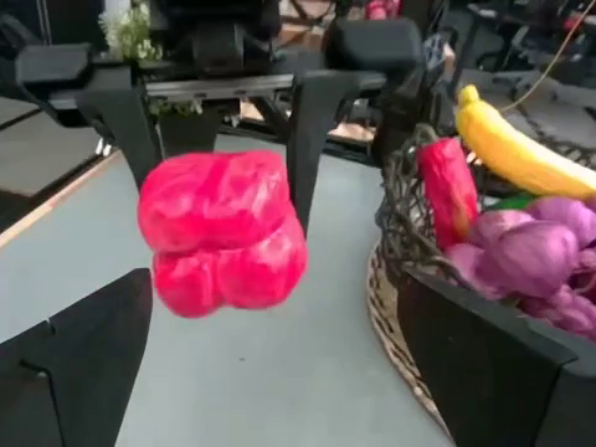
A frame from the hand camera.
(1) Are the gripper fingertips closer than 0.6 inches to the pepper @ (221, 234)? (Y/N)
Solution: N
